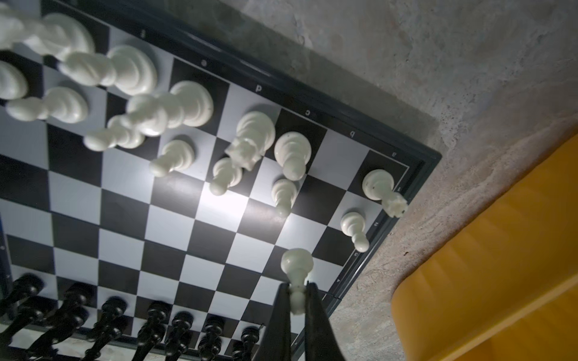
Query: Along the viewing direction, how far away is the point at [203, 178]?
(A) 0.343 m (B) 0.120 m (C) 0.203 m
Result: (B) 0.120 m
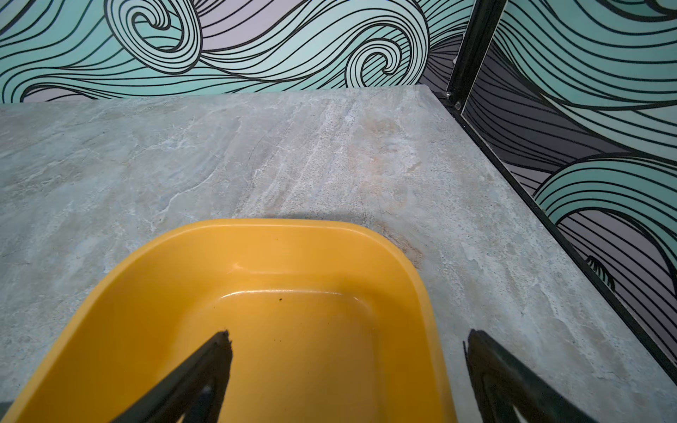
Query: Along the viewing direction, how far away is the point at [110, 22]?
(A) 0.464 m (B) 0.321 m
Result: (B) 0.321 m
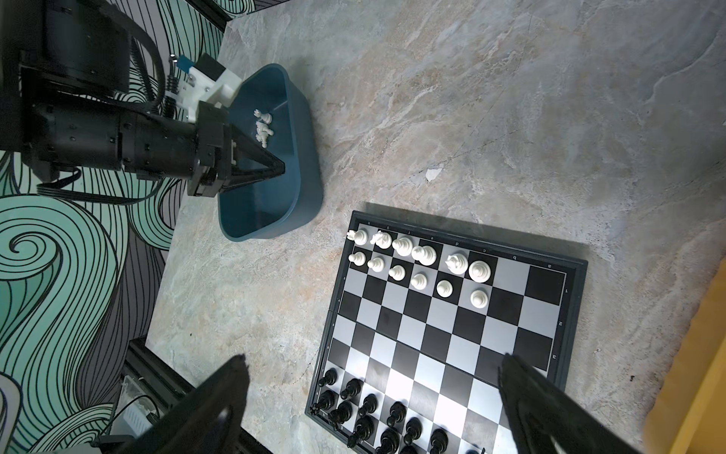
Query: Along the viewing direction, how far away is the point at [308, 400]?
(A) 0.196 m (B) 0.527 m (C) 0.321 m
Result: (C) 0.321 m
